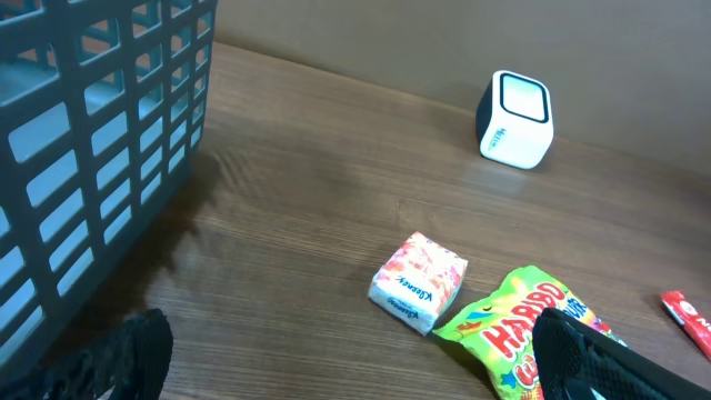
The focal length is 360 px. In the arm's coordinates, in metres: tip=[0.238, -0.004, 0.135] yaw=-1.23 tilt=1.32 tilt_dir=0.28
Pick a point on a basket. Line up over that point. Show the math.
Basket: pixel (104, 59)
Spot straight below the gripper: below the image
Gap right in the image ~ -0.112 m
Gap up in the image ~ 0.102 m
Image right, in the arm's axes = (cos(yaw), sin(yaw)) = (cos(-1.23), sin(-1.23)) = (0.334, -0.942)
Image up, in the arm's axes = (-sin(yaw), cos(yaw)) = (0.942, 0.334)
Move = gap right * image right + gap up * image up = -0.112 * (0.334, -0.942) + 0.102 * (0.942, 0.334) = (0.059, 0.140) m
New position = tip + move = (0.238, -0.004) + (0.059, 0.140) = (0.297, 0.136) m
Length of the move = sqrt(0.059**2 + 0.140**2) = 0.152 m
Lined up before the move (within 0.02 m)? 0.152 >= 0.02, so no
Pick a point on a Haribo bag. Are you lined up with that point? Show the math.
Haribo bag: pixel (490, 327)
Spot straight below the gripper: below the image
Gap right in the image ~ 0.131 m
Gap up in the image ~ 0.085 m
Image right, in the arm's axes = (cos(yaw), sin(yaw)) = (cos(-1.23), sin(-1.23)) = (0.334, -0.942)
Image up, in the arm's axes = (-sin(yaw), cos(yaw)) = (0.942, 0.334)
Move = gap right * image right + gap up * image up = 0.131 * (0.334, -0.942) + 0.085 * (0.942, 0.334) = (0.124, -0.095) m
New position = tip + move = (0.238, -0.004) + (0.124, -0.095) = (0.362, -0.099) m
Length of the move = sqrt(0.124**2 + (-0.095)**2) = 0.156 m
Lined up (within 0.02 m)? 0.156 >= 0.02, so no
